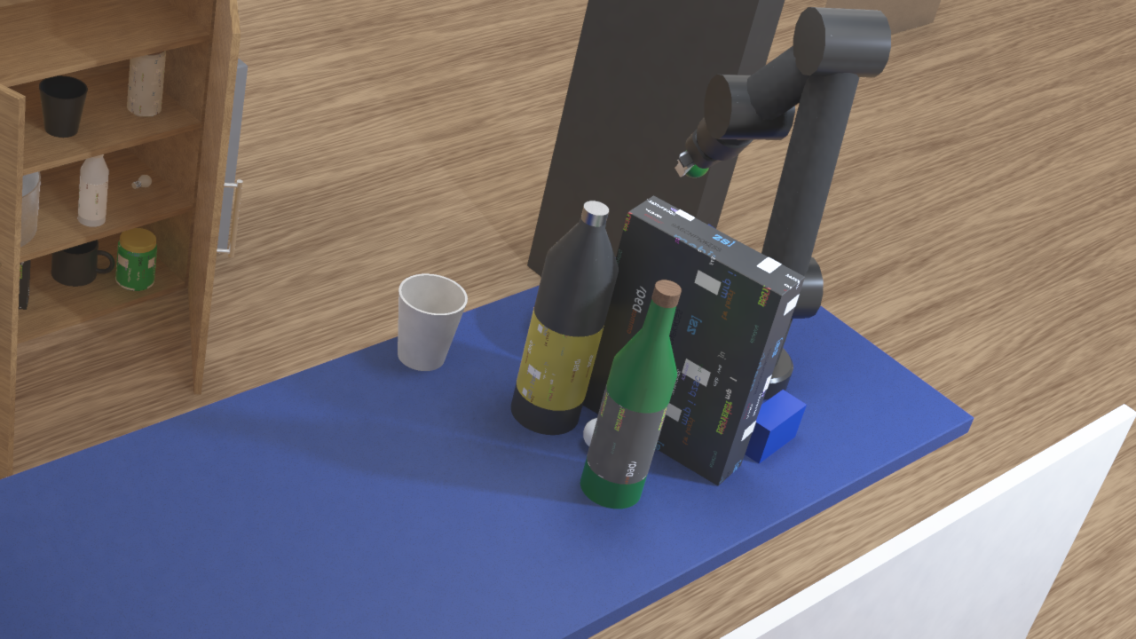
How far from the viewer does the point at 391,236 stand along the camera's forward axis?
410.5cm

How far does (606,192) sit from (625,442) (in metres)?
1.79

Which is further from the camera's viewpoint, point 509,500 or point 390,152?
point 390,152

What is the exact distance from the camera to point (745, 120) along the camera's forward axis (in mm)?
2279

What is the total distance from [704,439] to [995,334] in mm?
2227

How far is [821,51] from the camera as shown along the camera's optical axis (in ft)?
7.06

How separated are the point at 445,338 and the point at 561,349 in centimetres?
17.8

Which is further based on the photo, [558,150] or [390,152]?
[390,152]

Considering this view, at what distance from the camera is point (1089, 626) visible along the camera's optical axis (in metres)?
3.51

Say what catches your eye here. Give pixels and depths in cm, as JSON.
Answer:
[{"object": "box", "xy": [706, 332], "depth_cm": 216.2}, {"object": "bottle", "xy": [566, 326], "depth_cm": 216.4}]

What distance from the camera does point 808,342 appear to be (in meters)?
2.54

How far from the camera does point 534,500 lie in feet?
7.08

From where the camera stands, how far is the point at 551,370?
2204 millimetres

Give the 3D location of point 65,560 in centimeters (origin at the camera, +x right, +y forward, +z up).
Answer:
(-53.3, 192.8, -25.6)

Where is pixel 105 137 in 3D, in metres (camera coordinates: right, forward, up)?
(-0.879, 3.451, 0.346)

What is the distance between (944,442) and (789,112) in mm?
511

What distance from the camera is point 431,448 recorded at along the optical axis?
2195 mm

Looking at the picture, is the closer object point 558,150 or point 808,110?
point 808,110
